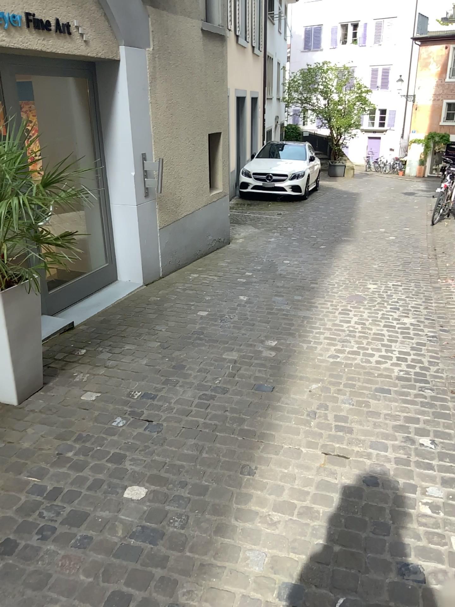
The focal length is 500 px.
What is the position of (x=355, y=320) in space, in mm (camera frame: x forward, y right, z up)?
(4289, 1097, -198)

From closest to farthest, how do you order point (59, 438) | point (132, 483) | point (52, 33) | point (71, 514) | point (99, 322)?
point (71, 514) → point (132, 483) → point (59, 438) → point (52, 33) → point (99, 322)

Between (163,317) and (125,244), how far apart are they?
3.39 ft

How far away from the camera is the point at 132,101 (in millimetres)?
4598

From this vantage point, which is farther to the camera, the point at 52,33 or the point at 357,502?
the point at 52,33

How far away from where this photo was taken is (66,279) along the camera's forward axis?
14.5ft

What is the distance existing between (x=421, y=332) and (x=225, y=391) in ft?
6.12

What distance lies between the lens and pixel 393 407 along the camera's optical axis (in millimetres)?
2924

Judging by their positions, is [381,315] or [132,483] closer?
[132,483]

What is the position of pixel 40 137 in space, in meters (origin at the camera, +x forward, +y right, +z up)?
(4.60, -1.70, 1.45)

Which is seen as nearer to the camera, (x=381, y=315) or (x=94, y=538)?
(x=94, y=538)

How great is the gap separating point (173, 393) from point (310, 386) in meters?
0.86

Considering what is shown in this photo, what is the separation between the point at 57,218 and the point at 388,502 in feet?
8.94

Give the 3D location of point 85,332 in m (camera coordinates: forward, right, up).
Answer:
(3.99, -1.12, -0.28)

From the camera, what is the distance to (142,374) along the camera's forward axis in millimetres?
3283

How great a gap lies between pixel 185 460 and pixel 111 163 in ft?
10.1

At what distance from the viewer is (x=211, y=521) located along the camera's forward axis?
205cm

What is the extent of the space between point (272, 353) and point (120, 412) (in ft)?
4.09

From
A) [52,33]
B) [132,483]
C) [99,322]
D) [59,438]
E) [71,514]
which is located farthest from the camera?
[99,322]

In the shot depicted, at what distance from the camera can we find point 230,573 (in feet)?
5.94

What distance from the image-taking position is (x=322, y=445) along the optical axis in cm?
256

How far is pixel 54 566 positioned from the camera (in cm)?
183

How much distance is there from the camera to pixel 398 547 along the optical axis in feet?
6.35
